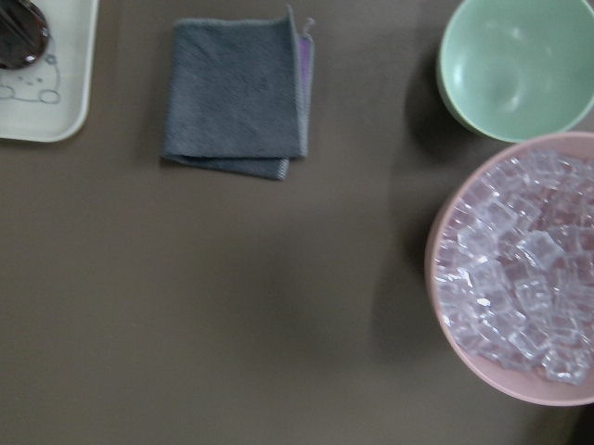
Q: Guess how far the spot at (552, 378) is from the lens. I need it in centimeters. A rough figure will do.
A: Approx. 34 centimeters.
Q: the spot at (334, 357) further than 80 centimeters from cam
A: No.
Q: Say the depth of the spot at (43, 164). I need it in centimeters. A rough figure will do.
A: Approx. 39 centimeters.
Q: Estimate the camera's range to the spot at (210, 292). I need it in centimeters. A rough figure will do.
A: Approx. 40 centimeters.
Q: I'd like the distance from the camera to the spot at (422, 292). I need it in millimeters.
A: Approx. 404 millimeters.
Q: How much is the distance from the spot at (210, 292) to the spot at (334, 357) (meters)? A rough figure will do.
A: Approx. 0.13 meters.
